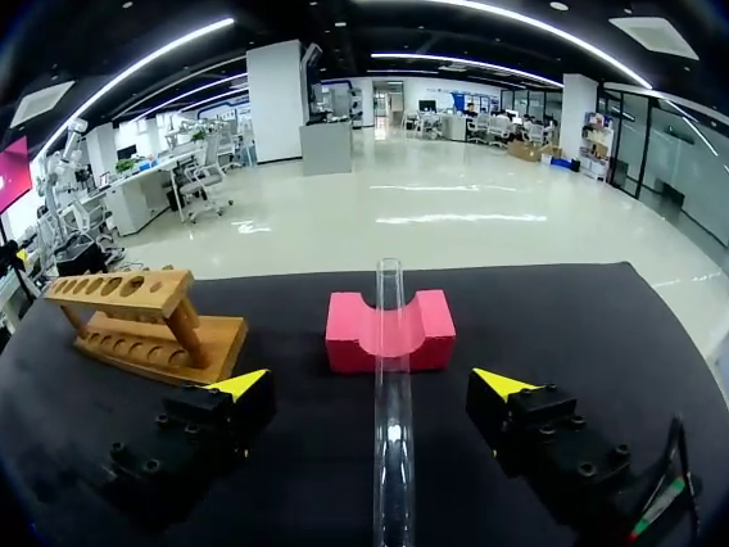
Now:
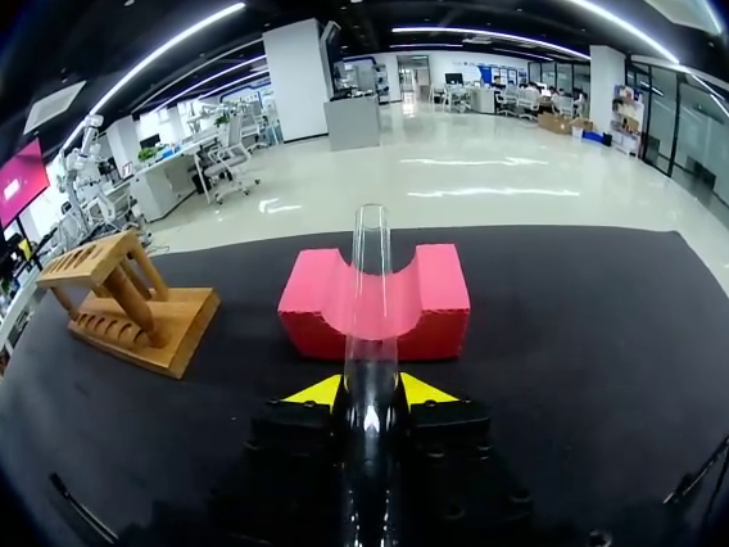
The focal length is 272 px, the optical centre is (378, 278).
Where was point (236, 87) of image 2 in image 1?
[215, 103]
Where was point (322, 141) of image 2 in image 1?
[295, 165]
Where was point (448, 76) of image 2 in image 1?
[422, 103]
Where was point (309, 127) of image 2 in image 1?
[284, 150]
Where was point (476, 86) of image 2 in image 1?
[449, 113]
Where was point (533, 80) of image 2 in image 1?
[505, 107]
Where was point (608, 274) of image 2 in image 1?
[559, 303]
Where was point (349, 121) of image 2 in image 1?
[323, 146]
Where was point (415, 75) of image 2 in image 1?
[389, 100]
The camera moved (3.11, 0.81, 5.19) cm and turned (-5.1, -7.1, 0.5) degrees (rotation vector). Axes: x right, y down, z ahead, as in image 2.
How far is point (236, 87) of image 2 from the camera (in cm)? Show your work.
In image 1: (215, 103)
Lens distortion: too large to triangulate
Depth by eye ≈ 434.5 cm
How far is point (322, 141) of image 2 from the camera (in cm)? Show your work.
In image 1: (295, 165)
Lens distortion: too large to triangulate
Depth by eye ≈ 418.0 cm
